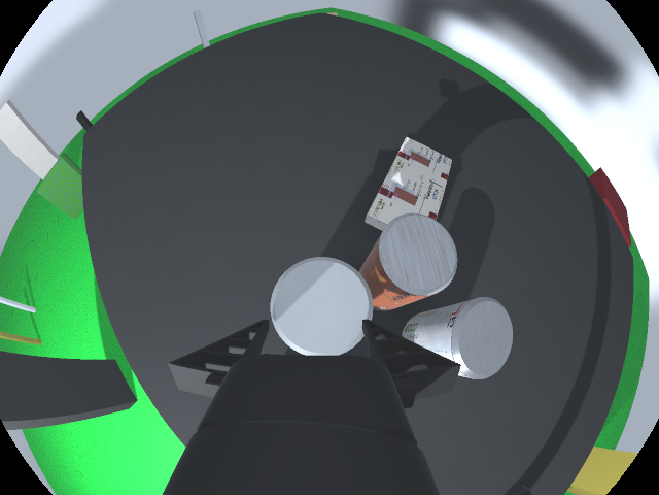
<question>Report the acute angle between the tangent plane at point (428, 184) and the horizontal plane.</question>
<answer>around 0 deg</answer>
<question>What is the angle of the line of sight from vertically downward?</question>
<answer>around 21 deg</answer>
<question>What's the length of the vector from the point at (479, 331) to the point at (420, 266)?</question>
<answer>around 7 centimeters</answer>
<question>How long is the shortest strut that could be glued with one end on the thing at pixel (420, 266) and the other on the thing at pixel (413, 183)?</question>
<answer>around 3 centimeters</answer>
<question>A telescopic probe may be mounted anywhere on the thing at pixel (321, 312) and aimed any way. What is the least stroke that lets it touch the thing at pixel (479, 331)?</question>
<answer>around 6 centimeters</answer>
